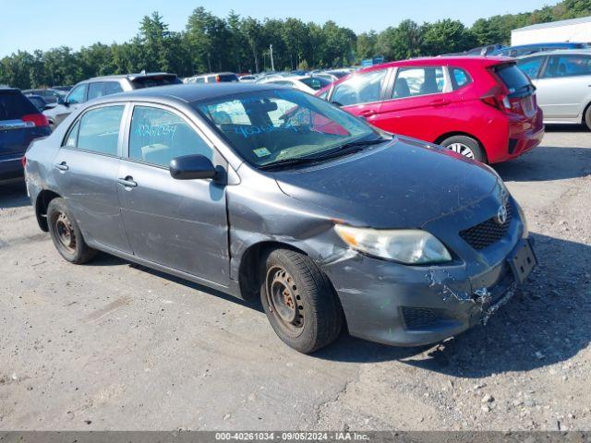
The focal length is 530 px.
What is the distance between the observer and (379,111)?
24.8ft

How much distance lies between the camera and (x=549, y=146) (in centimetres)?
921

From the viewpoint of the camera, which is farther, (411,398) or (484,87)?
(484,87)

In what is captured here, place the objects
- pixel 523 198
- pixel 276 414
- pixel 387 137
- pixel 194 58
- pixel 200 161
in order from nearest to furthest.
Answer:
pixel 276 414 < pixel 200 161 < pixel 387 137 < pixel 523 198 < pixel 194 58

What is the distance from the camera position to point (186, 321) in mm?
4047

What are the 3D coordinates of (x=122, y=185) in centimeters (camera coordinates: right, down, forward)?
(-141, -29, 428)

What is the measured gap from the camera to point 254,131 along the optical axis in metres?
3.86

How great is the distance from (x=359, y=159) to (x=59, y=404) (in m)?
2.50

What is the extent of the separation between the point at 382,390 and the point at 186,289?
2200mm

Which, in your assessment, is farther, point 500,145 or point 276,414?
point 500,145

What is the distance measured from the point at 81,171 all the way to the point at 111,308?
1.30m

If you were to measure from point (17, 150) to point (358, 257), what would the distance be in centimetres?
758

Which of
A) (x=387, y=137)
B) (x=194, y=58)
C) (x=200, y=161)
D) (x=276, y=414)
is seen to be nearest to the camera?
(x=276, y=414)

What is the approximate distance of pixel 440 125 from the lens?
7047 millimetres

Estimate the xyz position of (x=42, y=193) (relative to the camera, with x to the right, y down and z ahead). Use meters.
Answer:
(-2.63, -0.29, 5.49)

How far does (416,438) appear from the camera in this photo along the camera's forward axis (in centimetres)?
262

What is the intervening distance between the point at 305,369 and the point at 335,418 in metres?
0.51

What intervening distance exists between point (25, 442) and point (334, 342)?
1910 millimetres

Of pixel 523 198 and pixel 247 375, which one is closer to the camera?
pixel 247 375

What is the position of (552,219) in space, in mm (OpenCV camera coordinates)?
(2658, -24, 5438)

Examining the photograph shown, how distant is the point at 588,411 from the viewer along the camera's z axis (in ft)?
8.76

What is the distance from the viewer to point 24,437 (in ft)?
9.70

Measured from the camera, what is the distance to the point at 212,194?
3.61m
